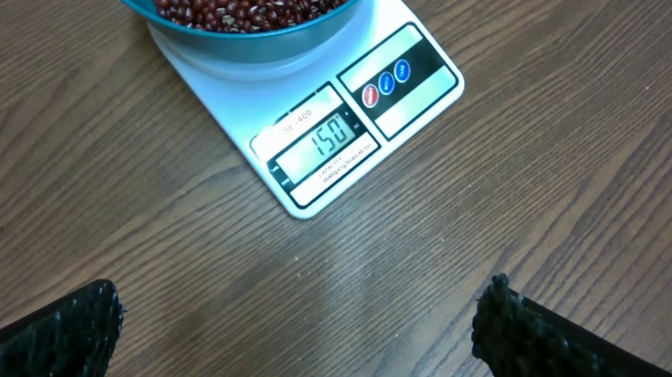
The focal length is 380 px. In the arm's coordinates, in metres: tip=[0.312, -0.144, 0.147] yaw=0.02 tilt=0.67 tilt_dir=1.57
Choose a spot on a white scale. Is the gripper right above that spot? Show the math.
White scale: at (318, 111)
Spot straight below the gripper: (300, 272)
Gap right in the picture ≈ 0.010 m
Gap up in the picture ≈ 0.103 m
Picture right, in the arm's axes = (cos(yaw), sin(yaw)) = (cos(0.02), sin(0.02)) = (1.000, 0.020)
Picture up, in the arm's axes = (-sin(yaw), cos(yaw)) = (-0.020, 1.000)
Move = gap right × picture right + gap up × picture up = 0.010 × (1.000, 0.020) + 0.103 × (-0.020, 1.000) = (0.008, 0.103) m
Target = tip + move = (0.312, -0.144) + (0.008, 0.103) = (0.320, -0.041) m
Distance to move = √(0.008² + 0.103²) = 0.103 m
Lined up (within 0.02 m)? 0.103 ≥ 0.02, so no
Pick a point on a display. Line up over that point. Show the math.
Display: at (318, 145)
Spot straight below the gripper: (300, 272)
Gap right in the picture ≈ 0.011 m
Gap up in the picture ≈ 0.081 m
Picture right, in the arm's axes = (cos(yaw), sin(yaw)) = (cos(0.02), sin(0.02)) = (1.000, 0.020)
Picture up, in the arm's axes = (-sin(yaw), cos(yaw)) = (-0.020, 1.000)
Move = gap right × picture right + gap up × picture up = 0.011 × (1.000, 0.020) + 0.081 × (-0.020, 1.000) = (0.009, 0.081) m
Target = tip + move = (0.312, -0.144) + (0.009, 0.081) = (0.321, -0.063) m
Distance to move = √(0.009² + 0.081²) = 0.081 m
Already lined up (within 0.02 m)? 0.081 ≥ 0.02, so no
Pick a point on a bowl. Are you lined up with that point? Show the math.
Bowl: at (264, 52)
Spot straight below the gripper: (300, 272)
Gap right in the picture ≈ -0.022 m
Gap up in the picture ≈ 0.116 m
Picture right, in the arm's axes = (cos(yaw), sin(yaw)) = (cos(0.02), sin(0.02)) = (1.000, 0.020)
Picture up, in the arm's axes = (-sin(yaw), cos(yaw)) = (-0.020, 1.000)
Move = gap right × picture right + gap up × picture up = -0.022 × (1.000, 0.020) + 0.116 × (-0.020, 1.000) = (-0.024, 0.116) m
Target = tip + move = (0.312, -0.144) + (-0.024, 0.116) = (0.288, -0.028) m
Distance to move = √((-0.024)² + 0.116²) = 0.118 m
Lined up (within 0.02 m)? 0.118 ≥ 0.02, so no
